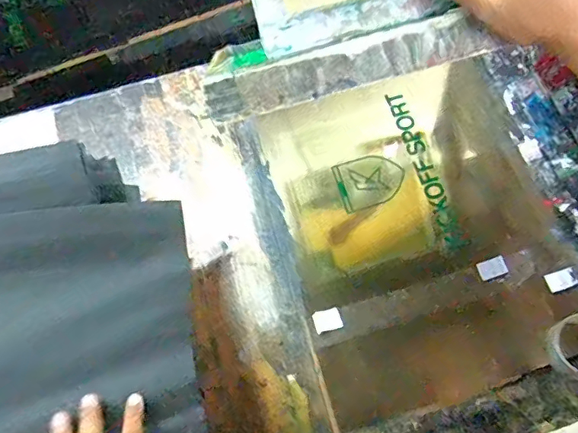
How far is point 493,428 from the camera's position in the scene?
1.966ft

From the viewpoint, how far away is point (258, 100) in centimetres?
41.8

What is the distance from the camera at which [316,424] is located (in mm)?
646

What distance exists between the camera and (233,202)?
809 mm

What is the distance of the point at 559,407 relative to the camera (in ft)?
2.014

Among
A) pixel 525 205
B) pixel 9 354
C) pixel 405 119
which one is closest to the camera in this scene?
pixel 9 354

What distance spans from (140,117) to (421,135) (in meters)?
0.488

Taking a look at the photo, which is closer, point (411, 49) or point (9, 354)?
point (411, 49)

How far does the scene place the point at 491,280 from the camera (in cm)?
69.4

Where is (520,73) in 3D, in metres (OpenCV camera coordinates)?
(0.384, -0.237, 0.797)

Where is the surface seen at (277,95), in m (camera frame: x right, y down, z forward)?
(-0.008, -0.100, 0.418)

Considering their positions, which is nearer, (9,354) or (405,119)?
(9,354)

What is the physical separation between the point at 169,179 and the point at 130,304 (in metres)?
0.233

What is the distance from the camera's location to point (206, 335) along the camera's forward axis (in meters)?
0.705

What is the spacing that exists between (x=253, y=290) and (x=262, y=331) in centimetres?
6.5

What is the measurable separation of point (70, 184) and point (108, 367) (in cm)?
24.9

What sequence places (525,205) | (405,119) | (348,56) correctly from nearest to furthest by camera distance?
(348,56)
(525,205)
(405,119)

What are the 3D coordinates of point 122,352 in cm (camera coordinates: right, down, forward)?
(-22.4, 18.6, 68.0)

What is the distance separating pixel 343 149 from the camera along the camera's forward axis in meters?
0.986

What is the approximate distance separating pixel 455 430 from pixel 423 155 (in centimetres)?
42.1

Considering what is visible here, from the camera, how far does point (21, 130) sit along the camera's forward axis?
887mm

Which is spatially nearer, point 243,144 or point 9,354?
point 9,354

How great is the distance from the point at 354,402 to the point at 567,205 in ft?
1.451
